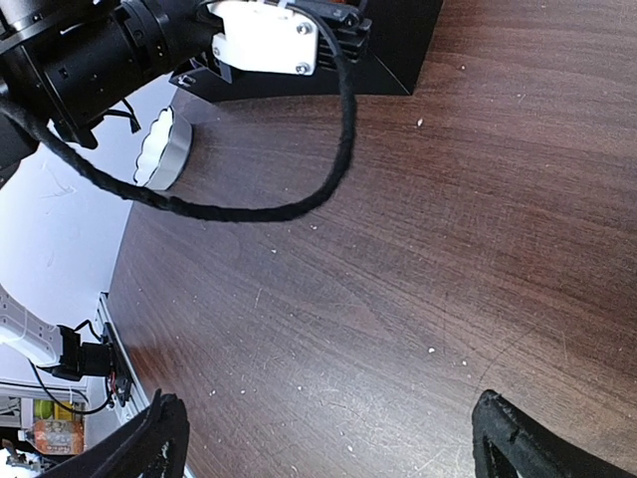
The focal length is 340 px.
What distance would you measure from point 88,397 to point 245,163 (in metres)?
0.766

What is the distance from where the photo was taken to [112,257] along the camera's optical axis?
67.2 centimetres

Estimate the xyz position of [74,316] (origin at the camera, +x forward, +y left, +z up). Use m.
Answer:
(0.631, 0.587, -0.187)

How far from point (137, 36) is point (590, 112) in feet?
0.849

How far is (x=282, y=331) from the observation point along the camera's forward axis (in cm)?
26.4

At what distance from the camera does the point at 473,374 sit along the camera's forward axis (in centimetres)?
16.3

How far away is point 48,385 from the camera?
23.19 inches

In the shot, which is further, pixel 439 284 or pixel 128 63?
pixel 439 284

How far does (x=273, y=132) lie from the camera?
0.336 m

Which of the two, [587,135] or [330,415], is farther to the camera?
[330,415]

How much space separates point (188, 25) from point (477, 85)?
7.40 inches

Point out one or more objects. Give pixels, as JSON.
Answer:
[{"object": "white bowl", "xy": [160, 149]}]

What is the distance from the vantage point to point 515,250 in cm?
16.5

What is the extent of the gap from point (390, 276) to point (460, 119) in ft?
0.373

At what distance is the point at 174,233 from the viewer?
0.439 metres

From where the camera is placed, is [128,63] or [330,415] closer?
[128,63]

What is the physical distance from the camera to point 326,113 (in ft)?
0.948

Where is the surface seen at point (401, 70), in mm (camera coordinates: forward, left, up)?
(216, -56, 119)
